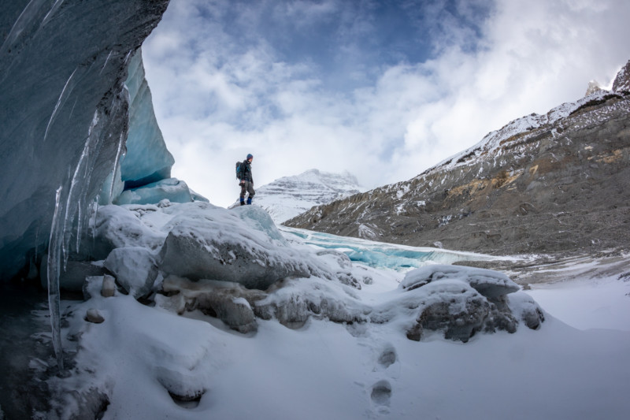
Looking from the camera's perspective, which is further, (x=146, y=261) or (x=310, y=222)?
(x=310, y=222)

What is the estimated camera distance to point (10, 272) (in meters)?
3.45

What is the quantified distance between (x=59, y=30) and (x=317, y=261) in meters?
4.54

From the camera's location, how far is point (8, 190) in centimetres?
257

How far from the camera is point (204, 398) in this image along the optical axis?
8.20 ft

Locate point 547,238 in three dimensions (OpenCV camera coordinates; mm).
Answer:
(11859, 1445, 16312)

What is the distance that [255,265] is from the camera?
3922 millimetres

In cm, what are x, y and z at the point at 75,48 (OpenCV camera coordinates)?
(-173, -117, 231)

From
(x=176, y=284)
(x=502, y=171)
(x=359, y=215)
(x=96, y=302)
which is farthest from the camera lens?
(x=359, y=215)

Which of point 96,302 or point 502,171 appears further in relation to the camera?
point 502,171

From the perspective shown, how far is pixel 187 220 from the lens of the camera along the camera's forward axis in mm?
3936

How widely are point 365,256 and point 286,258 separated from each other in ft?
38.6

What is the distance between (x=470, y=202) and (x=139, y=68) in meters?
27.5

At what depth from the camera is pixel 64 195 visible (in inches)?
118

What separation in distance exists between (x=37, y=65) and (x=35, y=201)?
1475 mm

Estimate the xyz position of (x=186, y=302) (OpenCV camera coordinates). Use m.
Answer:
(-1.38, 0.99, 3.44)

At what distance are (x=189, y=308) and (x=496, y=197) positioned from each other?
27802 mm

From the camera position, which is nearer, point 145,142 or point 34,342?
point 34,342

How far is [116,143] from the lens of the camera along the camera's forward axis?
3758 mm

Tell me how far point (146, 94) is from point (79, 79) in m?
5.09

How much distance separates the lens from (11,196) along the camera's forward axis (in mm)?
2637

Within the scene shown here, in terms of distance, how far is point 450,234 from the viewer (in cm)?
2327

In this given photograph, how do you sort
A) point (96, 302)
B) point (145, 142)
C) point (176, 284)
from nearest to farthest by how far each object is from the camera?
1. point (96, 302)
2. point (176, 284)
3. point (145, 142)
